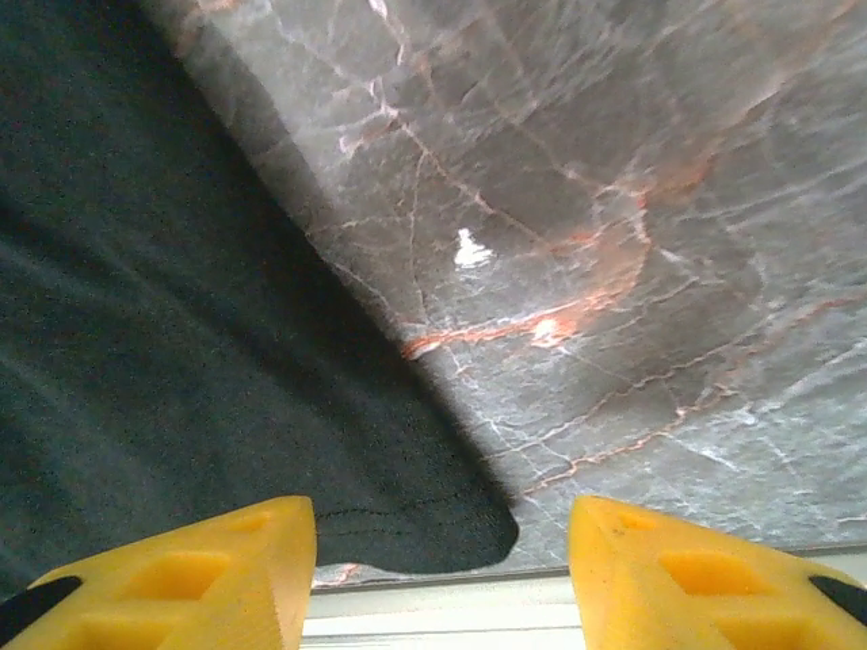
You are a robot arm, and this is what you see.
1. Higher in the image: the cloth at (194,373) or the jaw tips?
In the image, the cloth at (194,373) appears higher than the jaw tips.
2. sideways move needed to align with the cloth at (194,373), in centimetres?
5.3 centimetres to the left, approximately.
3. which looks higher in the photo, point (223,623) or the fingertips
In the photo, the fingertips appear higher than point (223,623).
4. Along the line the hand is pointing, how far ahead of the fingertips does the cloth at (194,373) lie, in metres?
0.028 metres ahead.
